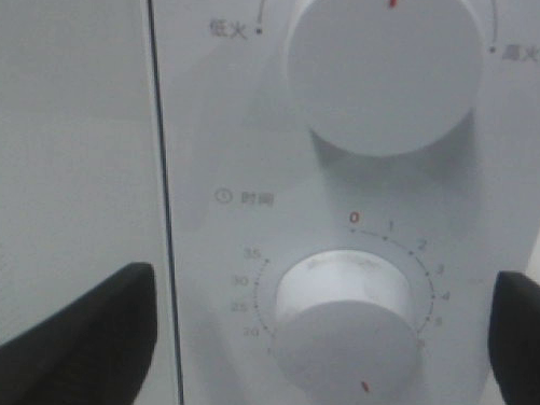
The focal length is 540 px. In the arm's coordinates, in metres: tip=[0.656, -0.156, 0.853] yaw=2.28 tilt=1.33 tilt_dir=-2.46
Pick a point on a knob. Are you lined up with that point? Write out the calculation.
Knob: at (384, 44)
Spot straight below the gripper: (327, 329)
Gap right in the image ≈ 0.003 m
Gap up in the image ≈ 0.009 m
Image right, in the arm's axes = (cos(yaw), sin(yaw)) = (cos(2.28), sin(2.28)) = (-0.651, 0.759)
Image up, in the arm's axes = (-sin(yaw), cos(yaw)) = (-0.759, -0.651)
Move = gap right × image right + gap up × image up = 0.003 × (-0.651, 0.759) + 0.009 × (-0.759, -0.651) = (-0.009, -0.004) m
New position = tip + move = (0.656, -0.156) + (-0.009, -0.004) = (0.647, -0.160) m
Length of the move = √((-0.009)² + (-0.004)²) = 0.010 m
Lined up (within 0.02 m)? 0.010 < 0.02, so yes
